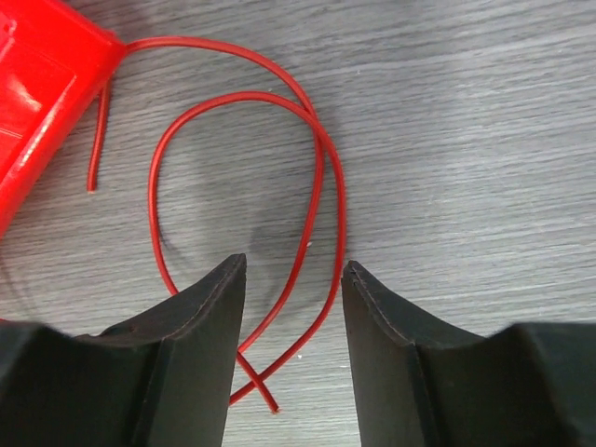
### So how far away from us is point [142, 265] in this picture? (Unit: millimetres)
168

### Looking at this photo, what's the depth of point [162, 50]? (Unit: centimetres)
14

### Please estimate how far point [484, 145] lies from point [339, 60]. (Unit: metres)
0.06

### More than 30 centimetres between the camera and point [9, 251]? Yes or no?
no

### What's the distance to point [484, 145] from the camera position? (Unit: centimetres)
14

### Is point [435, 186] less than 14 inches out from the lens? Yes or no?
yes

